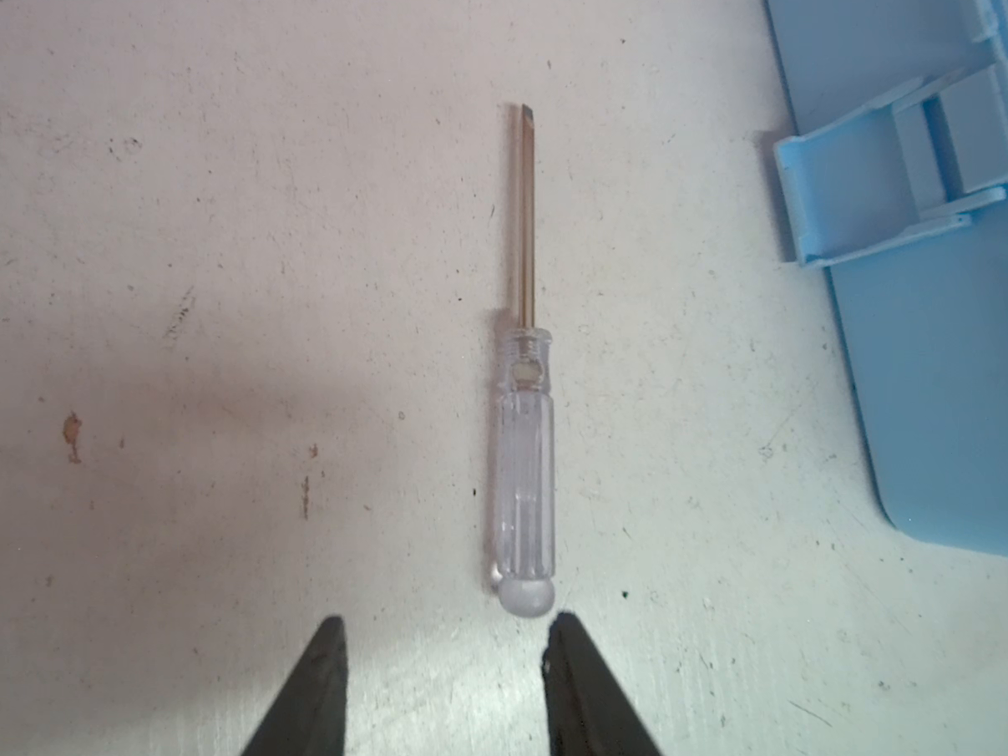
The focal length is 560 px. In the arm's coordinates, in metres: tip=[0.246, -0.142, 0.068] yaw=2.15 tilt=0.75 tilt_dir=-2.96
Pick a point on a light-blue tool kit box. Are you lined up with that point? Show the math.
Light-blue tool kit box: at (937, 362)
Going straight down, the gripper lands at: (360, 588)
Error right in the picture ≈ 0.188 m
Error up in the picture ≈ 0.061 m
Picture right, in the arm's axes = (cos(yaw), sin(yaw)) = (cos(2.15), sin(2.15)) = (-0.547, 0.837)
Picture up, in the arm's axes = (-sin(yaw), cos(yaw)) = (-0.837, -0.547)
Move = error right × picture right + error up × picture up = 0.188 × (-0.547, 0.837) + 0.061 × (-0.837, -0.547) = (-0.154, 0.124) m
New position = tip + move = (0.246, -0.142) + (-0.154, 0.124) = (0.092, -0.018) m
Distance to move = √((-0.154)² + 0.124²) = 0.198 m
Lined up (within 0.02 m)? 0.198 ≥ 0.02, so no
